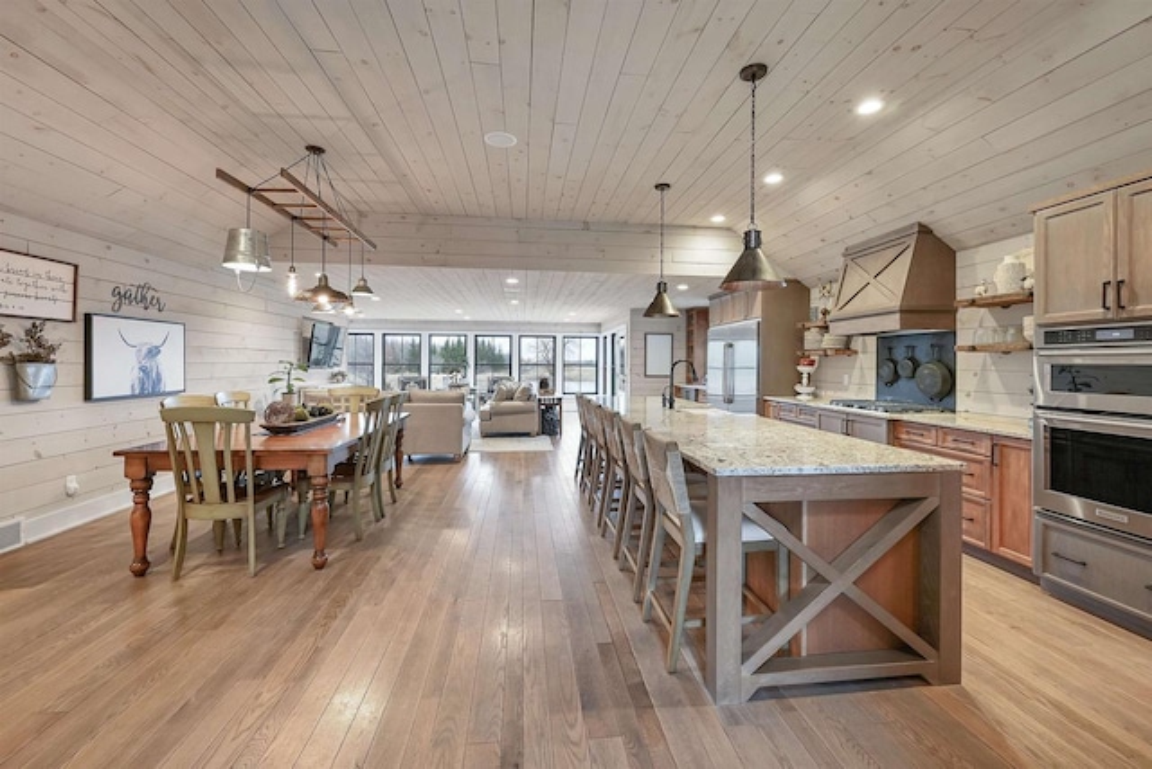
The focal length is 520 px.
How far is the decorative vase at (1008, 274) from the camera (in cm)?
341.0
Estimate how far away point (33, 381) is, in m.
3.447
